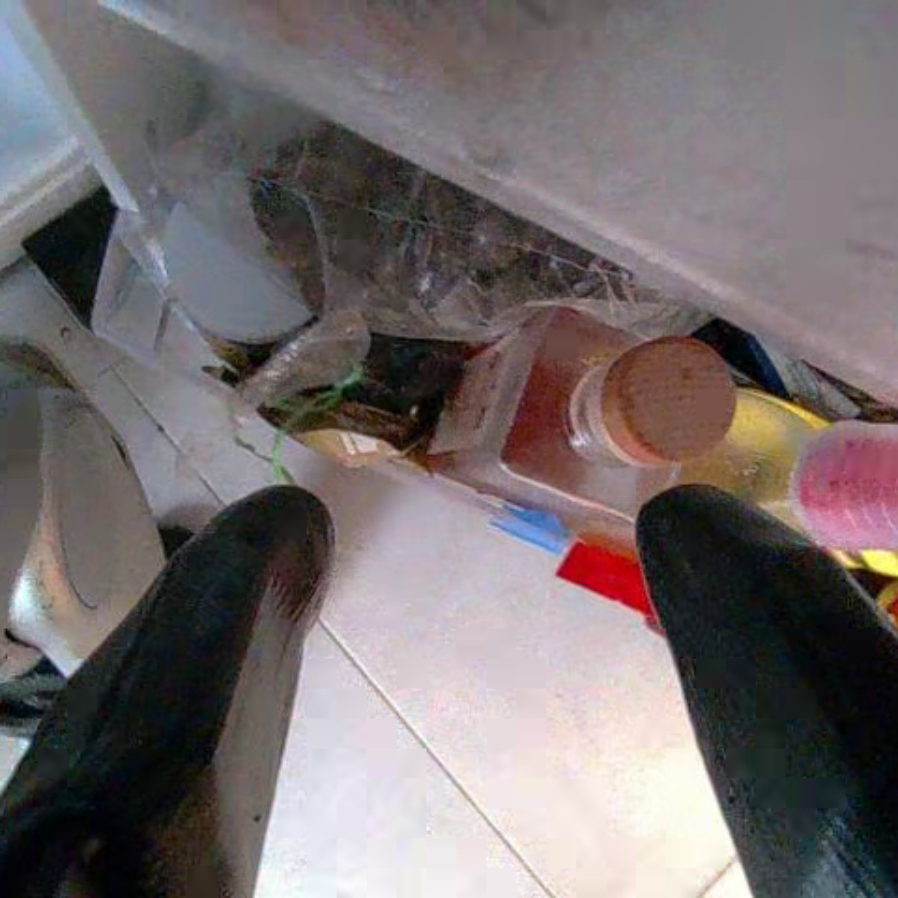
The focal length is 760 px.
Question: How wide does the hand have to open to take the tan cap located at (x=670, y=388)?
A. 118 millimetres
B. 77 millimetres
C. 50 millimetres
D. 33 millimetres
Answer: D. 33 millimetres

